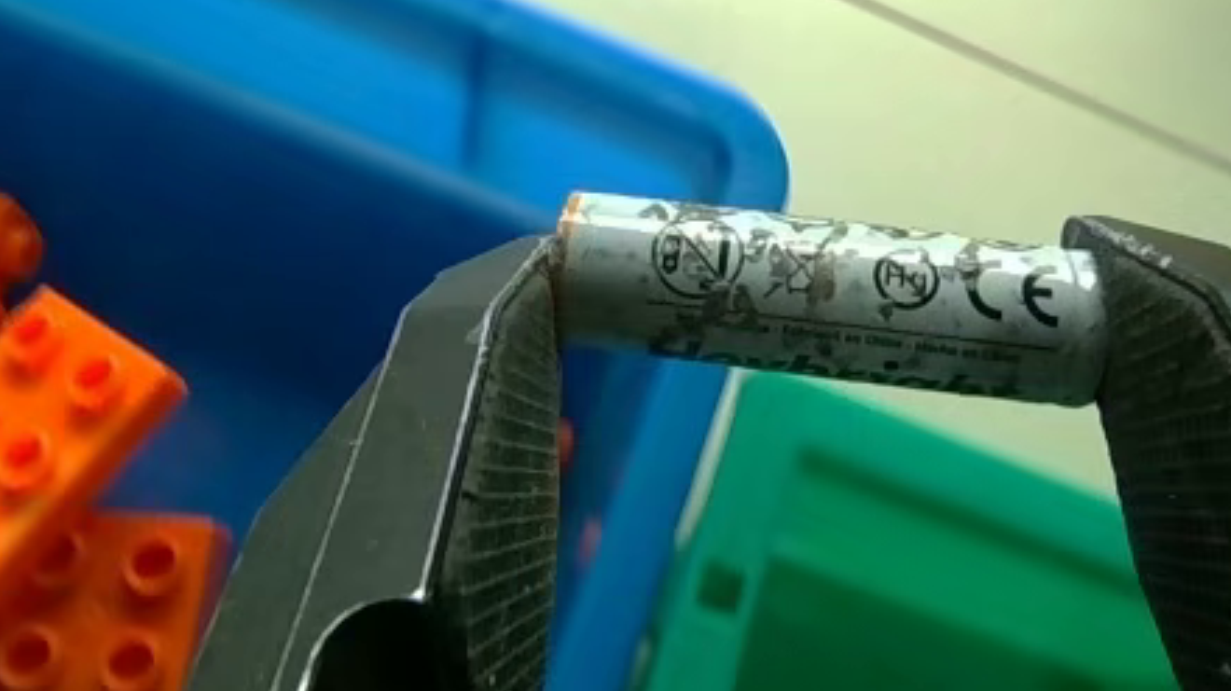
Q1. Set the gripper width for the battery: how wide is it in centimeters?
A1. around 1.4 cm

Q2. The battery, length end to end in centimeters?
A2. around 4.6 cm

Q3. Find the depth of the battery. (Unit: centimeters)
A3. around 9.5 cm

